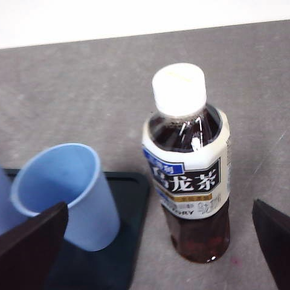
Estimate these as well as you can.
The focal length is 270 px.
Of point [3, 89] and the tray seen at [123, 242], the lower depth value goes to the tray seen at [123, 242].
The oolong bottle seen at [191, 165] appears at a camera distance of 16.3 centimeters.
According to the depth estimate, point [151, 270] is 28.6 centimeters from the camera.
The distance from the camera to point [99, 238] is 28.9 centimeters.
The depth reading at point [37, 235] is 10.0 centimeters.
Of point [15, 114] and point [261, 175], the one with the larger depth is point [15, 114].
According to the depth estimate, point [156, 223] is 31.9 centimeters from the camera.
